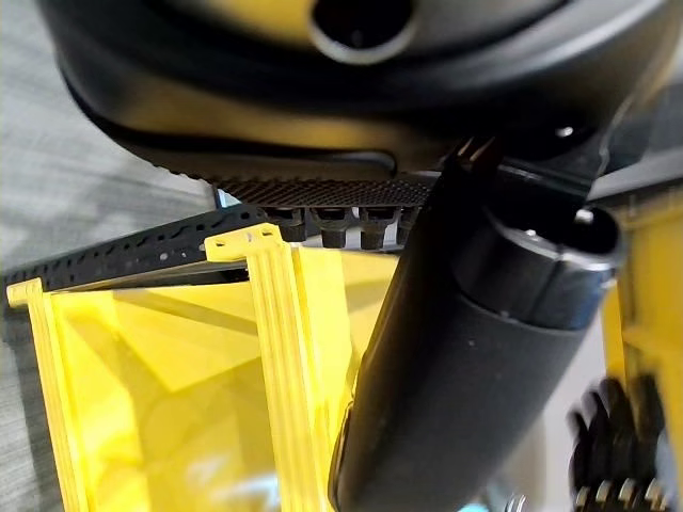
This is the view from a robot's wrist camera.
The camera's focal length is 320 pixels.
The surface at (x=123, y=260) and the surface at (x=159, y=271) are 5.6 cm apart.
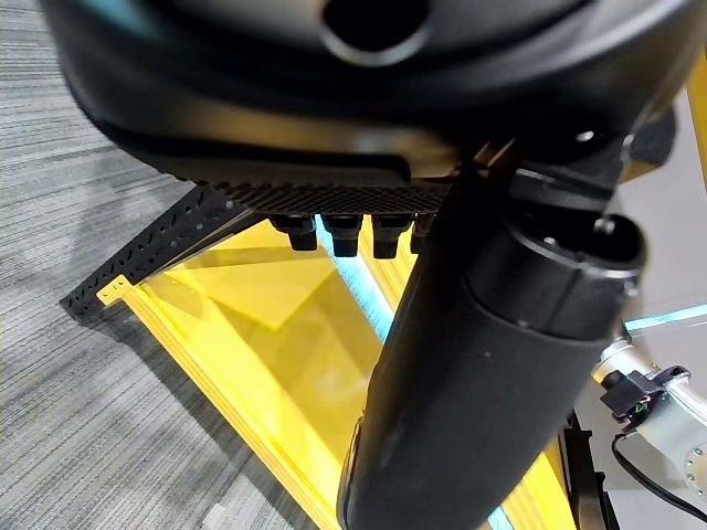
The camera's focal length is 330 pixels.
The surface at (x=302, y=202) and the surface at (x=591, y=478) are 67.3 cm apart.
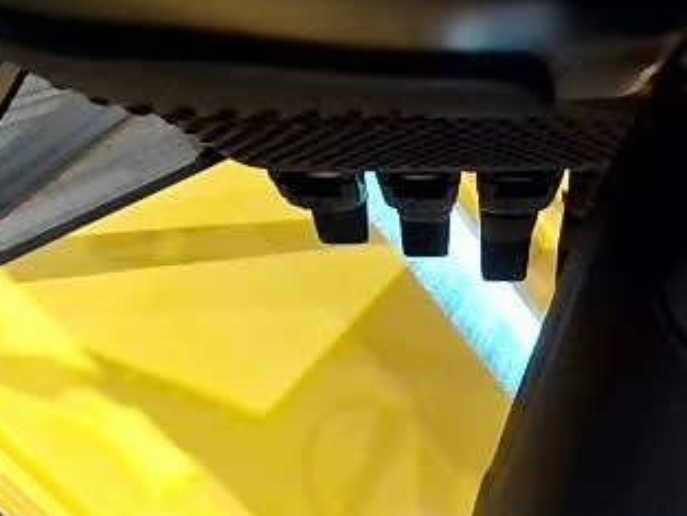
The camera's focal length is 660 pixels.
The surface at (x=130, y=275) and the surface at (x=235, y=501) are 18.3 cm apart.
